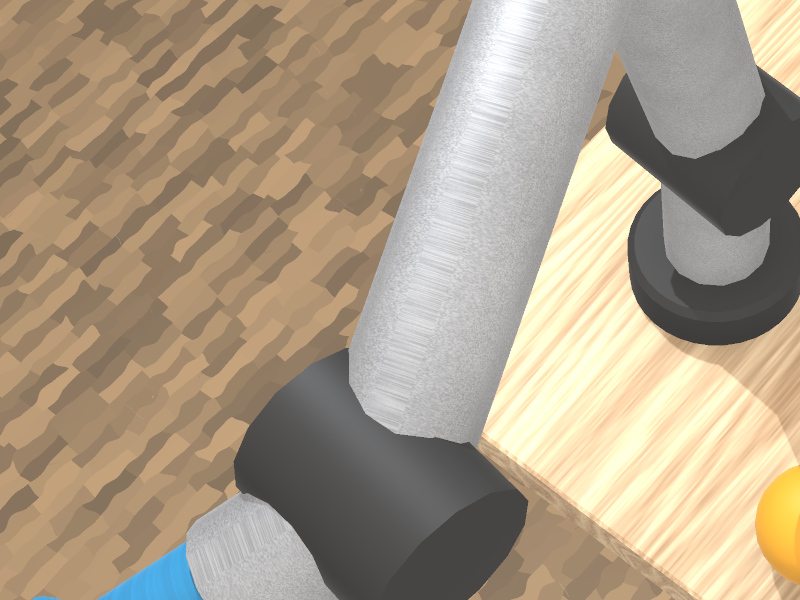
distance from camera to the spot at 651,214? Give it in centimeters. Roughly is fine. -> Roughly 101 centimeters.
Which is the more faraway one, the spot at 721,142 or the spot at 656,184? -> It's the spot at 656,184.
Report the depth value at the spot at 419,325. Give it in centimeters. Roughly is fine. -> Around 64 centimeters.
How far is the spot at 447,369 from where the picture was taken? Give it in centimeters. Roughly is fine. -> About 64 centimeters from the camera.
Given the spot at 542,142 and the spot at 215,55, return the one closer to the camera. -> It looks like the spot at 542,142 is nearer.
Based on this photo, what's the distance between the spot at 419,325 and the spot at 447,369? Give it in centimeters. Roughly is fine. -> Best guess: 2 centimeters.
